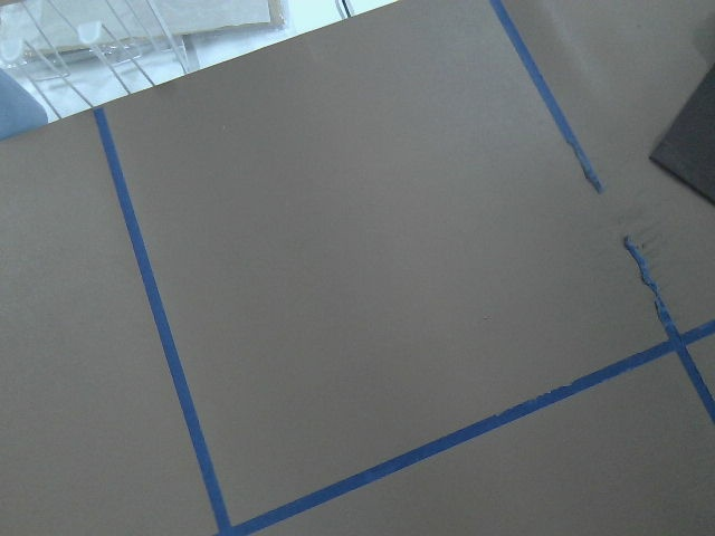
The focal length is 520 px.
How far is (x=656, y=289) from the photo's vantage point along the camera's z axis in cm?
45.4

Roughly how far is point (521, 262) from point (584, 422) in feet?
0.468

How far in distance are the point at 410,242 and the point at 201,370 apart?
21.1 cm

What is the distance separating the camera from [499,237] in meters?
0.465

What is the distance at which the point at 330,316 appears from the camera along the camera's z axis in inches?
17.71

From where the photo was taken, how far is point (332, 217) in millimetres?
470

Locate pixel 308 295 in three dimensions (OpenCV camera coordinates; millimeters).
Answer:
(-43, 21, 454)

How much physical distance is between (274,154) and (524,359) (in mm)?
289

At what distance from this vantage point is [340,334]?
1.464 ft

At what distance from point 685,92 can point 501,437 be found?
1.227ft

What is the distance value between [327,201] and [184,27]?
32.3cm

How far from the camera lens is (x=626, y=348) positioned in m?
0.443

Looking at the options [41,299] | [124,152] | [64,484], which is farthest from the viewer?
[124,152]

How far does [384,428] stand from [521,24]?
16.12 inches

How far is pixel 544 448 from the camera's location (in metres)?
0.425

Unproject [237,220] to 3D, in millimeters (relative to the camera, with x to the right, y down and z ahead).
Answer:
(-109, -46, 469)

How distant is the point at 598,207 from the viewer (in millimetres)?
472

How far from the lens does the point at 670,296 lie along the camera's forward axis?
1.486 ft

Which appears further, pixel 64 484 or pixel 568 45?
pixel 568 45

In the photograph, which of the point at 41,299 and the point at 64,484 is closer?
the point at 64,484

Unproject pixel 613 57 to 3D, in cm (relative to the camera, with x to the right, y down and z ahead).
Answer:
(25.0, -20.9, 50.7)

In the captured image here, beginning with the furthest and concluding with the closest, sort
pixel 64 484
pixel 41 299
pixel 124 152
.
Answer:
pixel 124 152 → pixel 41 299 → pixel 64 484

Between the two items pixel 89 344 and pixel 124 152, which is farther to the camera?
pixel 124 152
